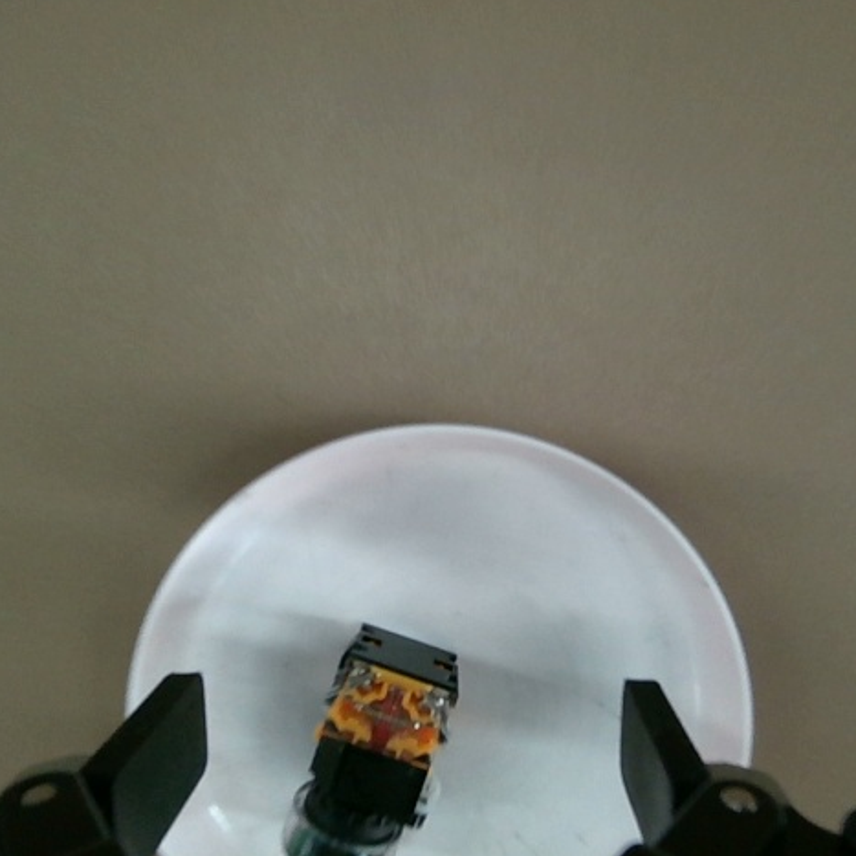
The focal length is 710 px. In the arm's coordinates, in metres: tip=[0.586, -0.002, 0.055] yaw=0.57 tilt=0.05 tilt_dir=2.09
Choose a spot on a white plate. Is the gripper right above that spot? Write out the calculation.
White plate: at (484, 543)
Spot straight below the gripper: (429, 619)
Error right in the image ≈ 0.016 m
Error up in the image ≈ 0.024 m
Image right, in the arm's axes = (cos(yaw), sin(yaw)) = (cos(0.57), sin(0.57)) = (0.842, 0.540)
Image up, in the arm's axes = (-sin(yaw), cos(yaw)) = (-0.540, 0.842)
Move = error right · image right + error up · image up = 0.016 · (0.842, 0.540) + 0.024 · (-0.540, 0.842) = (0.001, 0.029) m
Goal = tip + move = (0.586, -0.002) + (0.001, 0.029) = (0.587, 0.027) m
Distance to move = √(0.001² + 0.029²) = 0.029 m
Lined up (within 0.02 m)? 0.029 ≥ 0.02, so no
